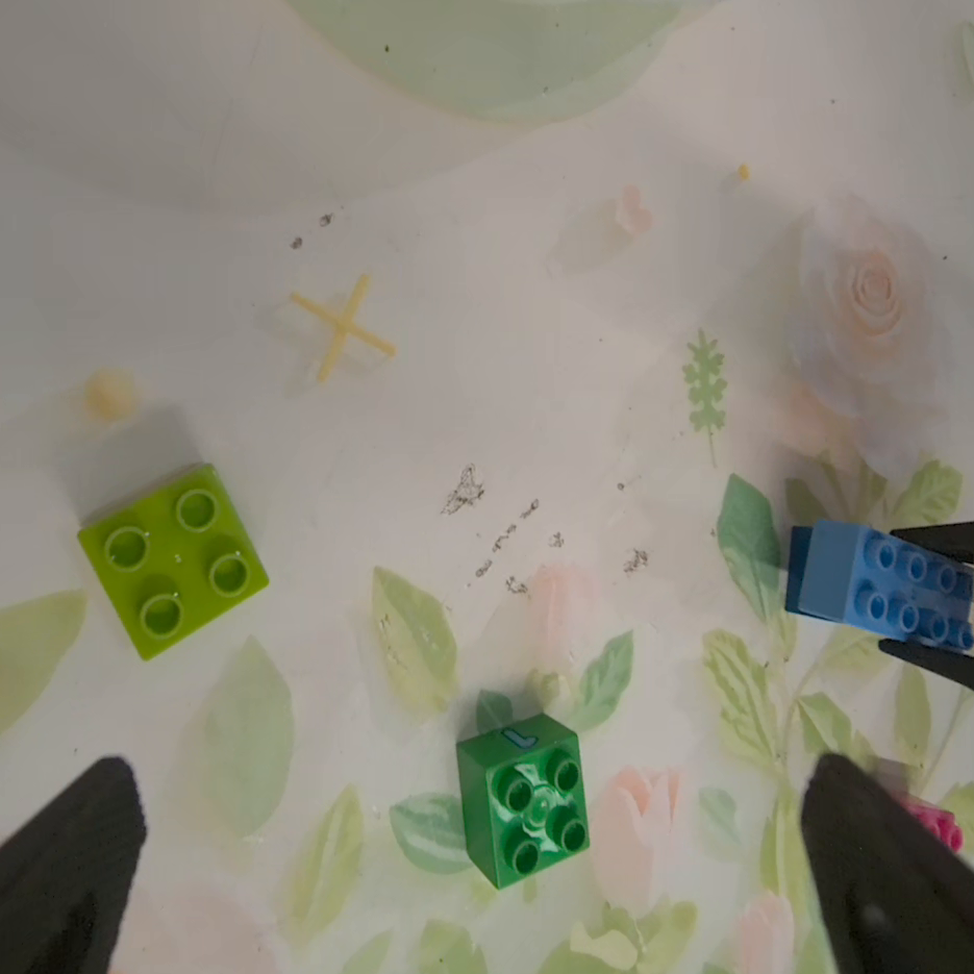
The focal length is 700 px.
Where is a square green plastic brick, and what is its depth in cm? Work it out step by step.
Position in the image: (170, 550)
Endpoints: (142, 497), (208, 622)
Span in the image = sqrt((208 - 142)^2 + (622 - 497)^2) = 141 px
Physical span: about 3.2 cm
Distance = focal length * physical span / span in the image = 700 * 3.2 / 141 = 15.9 cm
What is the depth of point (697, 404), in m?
0.265
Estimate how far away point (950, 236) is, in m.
0.349
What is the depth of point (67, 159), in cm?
17.7
